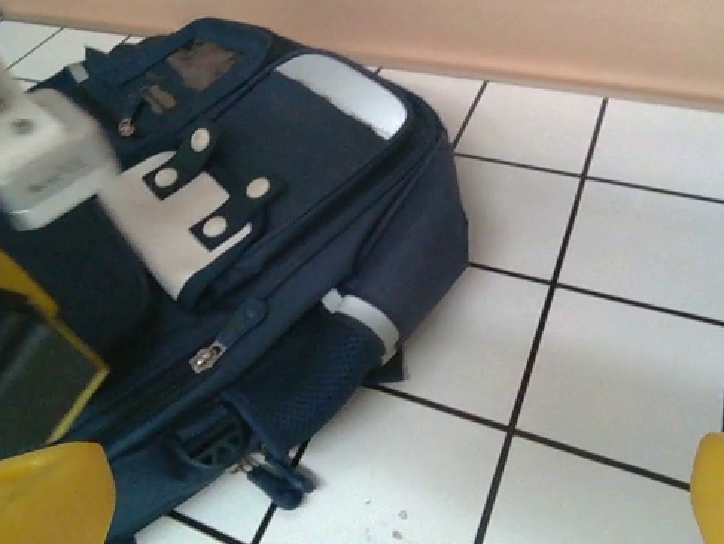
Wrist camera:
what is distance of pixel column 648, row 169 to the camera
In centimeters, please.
Its depth is about 40.7 centimeters.
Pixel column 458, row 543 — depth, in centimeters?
Its depth is about 27.5 centimeters.
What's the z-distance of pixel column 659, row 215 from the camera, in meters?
Approximately 0.379 meters.
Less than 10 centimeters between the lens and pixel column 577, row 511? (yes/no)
No
